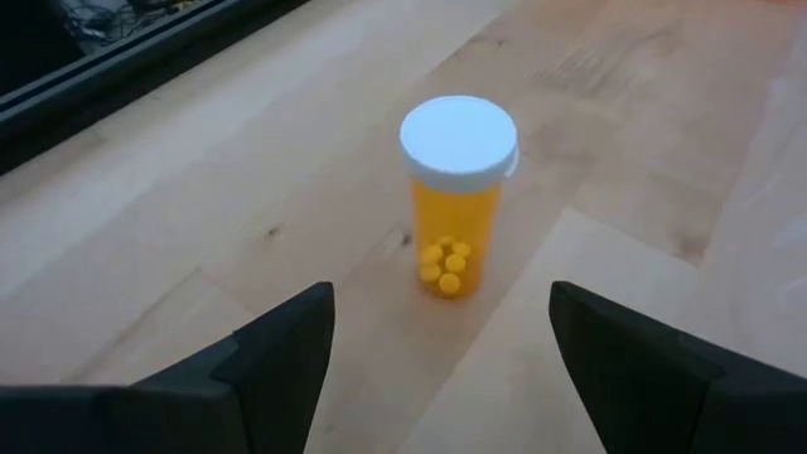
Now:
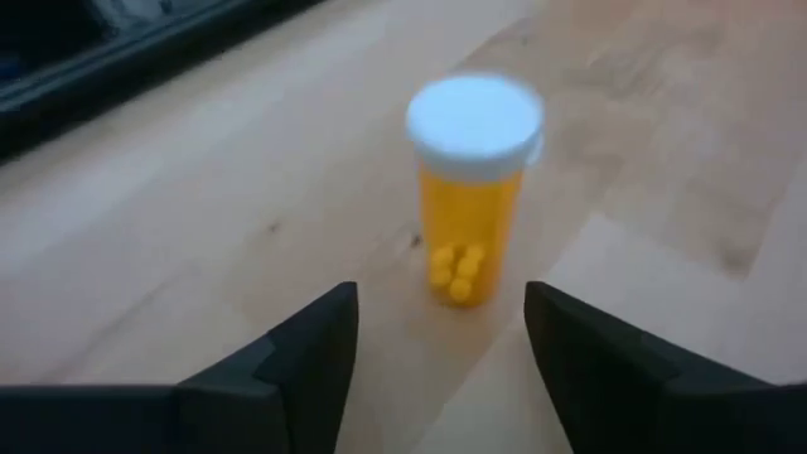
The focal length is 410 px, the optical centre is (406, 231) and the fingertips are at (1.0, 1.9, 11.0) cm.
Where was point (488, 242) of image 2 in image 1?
[474, 241]
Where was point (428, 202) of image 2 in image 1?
[419, 210]
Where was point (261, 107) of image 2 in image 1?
[255, 111]
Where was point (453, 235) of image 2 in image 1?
[441, 236]
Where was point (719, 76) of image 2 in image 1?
[678, 75]
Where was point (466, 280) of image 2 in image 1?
[455, 275]
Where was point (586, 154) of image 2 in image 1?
[560, 152]
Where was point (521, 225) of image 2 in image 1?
[502, 219]
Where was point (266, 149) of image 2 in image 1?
[261, 153]
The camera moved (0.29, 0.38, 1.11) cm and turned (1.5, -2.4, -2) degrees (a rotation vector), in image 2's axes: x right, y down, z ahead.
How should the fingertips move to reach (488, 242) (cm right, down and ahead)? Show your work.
Match in image 1: (474, 241)
Lens distortion: small
Without the rotation = (474, 241) rotated by (-1.5, 2.4, 2) degrees = (491, 255)
Shift in y = 255 - 242 = 13 px
Pixels from centre = 255 - 231 = 24 px
Depth = (focal length * move down - pixels from centre * move ahead) / shift = (410 * 0.38 - 24 * 1.11) / 13 = (155.8 - 26.64) / 13 = 129.16 / 13 = 9.9 cm
Right of the camera = (x - centre x) * depth / focal length = (488 - 406) * 9.9 / 410 = 2.0 cm
Down from the camera = (y - centre y) * depth / focal length = (242 - 231) * 9.9 / 410 = 0.3 cm
Offset = (right, down, depth) - fingertips = (2.0, 0.3, 9.9) - (1.0, 1.9, 11.0) = (1.0, -1.6, -1.1) cm
Would the fingertips close on that exact spot? no
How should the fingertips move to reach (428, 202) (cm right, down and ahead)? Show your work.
Match in image 1: (419, 210)
Lens distortion: small
Without the rotation = (419, 210) rotated by (-1.5, 2.4, 2) degrees = (437, 221)
Shift in y = 221 - 202 = 19 px
Pixels from centre = 221 - 231 = -10 px
Depth = (focal length * move down - pixels from centre * move ahead) / shift = (410 * 0.38 - (-10) * 1.11) / 19 = (155.8 - (-11.1)) / 19 = 166.9 / 19 = 8.8 cm
Right of the camera = (x - centre x) * depth / focal length = (428 - 406) * 8.8 / 410 = 0.5 cm
Down from the camera = (y - centre y) * depth / focal length = (202 - 231) * 8.8 / 410 = -0.6 cm
Offset = (right, down, depth) - fingertips = (0.5, -0.6, 8.8) - (1.0, 1.9, 11.0) = (-0.5, -2.5, -2.2) cm
Would the fingertips close on that exact spot? no
